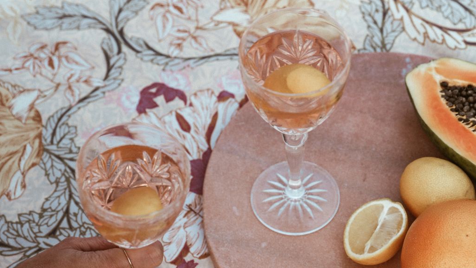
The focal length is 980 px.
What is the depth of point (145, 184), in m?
0.673
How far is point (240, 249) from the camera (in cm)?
70.2
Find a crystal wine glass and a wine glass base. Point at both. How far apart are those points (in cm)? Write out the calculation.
Crystal wine glass: at (294, 109), depth ≈ 64.3 cm
Wine glass base: at (294, 202), depth ≈ 73.1 cm
Difference across the image ≈ 7.1 cm
Depth difference = 73.1 - 64.3 = 8.8 cm
Total distance = √(difference across the image² + depth difference²) = √(7.1² + 8.8²) = 11.3 cm
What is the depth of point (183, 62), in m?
0.852
